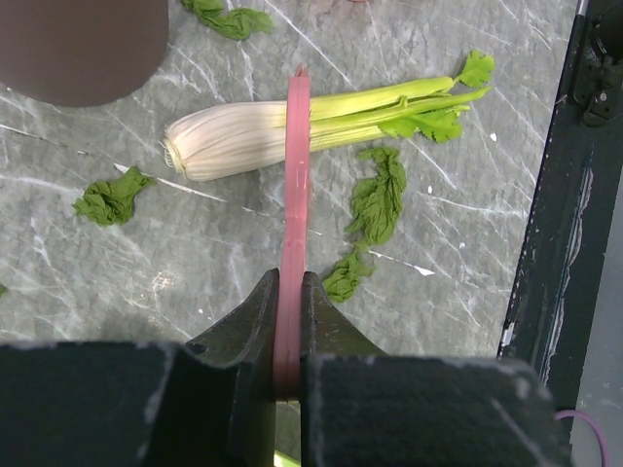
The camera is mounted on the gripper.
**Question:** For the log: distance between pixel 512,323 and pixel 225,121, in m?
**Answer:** 0.374

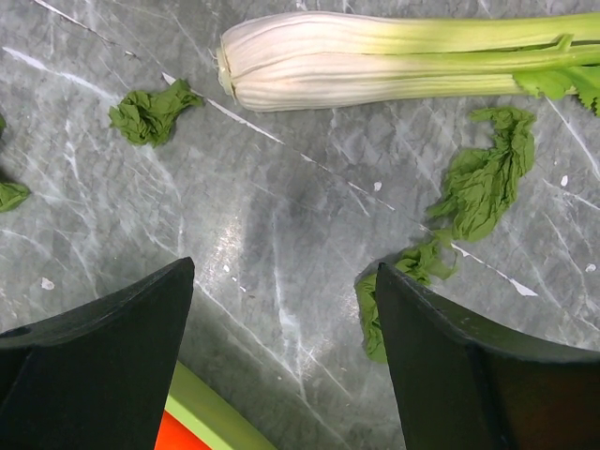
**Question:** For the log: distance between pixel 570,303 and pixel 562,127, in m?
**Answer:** 0.136

